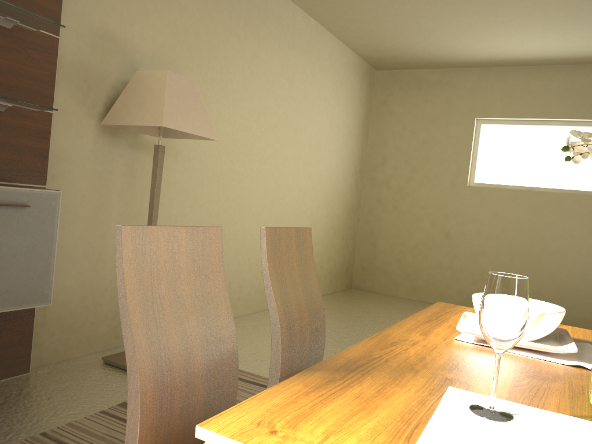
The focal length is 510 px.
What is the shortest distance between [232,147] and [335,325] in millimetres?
1887

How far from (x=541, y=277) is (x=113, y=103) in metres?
5.04

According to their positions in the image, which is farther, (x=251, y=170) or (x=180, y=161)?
(x=251, y=170)

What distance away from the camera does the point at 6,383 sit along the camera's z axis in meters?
2.68

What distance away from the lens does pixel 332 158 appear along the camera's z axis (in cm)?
605

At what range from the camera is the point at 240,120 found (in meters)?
4.37

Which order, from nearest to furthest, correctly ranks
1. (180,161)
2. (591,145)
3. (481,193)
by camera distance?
(591,145) < (180,161) < (481,193)

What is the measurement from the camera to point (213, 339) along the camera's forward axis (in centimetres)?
128

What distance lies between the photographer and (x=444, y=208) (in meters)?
6.49

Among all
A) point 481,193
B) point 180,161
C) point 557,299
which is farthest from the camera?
point 481,193

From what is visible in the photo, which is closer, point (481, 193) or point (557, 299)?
point (557, 299)

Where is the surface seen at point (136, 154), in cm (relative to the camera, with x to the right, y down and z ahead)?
(-106, -45, 340)

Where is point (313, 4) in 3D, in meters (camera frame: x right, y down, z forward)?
(0.17, -2.07, 4.90)

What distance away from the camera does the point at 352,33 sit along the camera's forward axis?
558cm

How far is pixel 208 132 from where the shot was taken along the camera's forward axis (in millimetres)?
3172

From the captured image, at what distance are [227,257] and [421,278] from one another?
10.3ft

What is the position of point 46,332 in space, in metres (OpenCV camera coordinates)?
(-1.44, 0.64, 2.96)

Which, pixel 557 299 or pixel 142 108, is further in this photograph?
pixel 557 299

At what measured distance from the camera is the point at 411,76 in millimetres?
6727

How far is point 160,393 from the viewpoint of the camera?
110cm

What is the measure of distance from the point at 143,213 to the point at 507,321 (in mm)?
3050

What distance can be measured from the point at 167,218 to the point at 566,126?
4768 millimetres

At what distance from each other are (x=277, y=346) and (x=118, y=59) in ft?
7.79
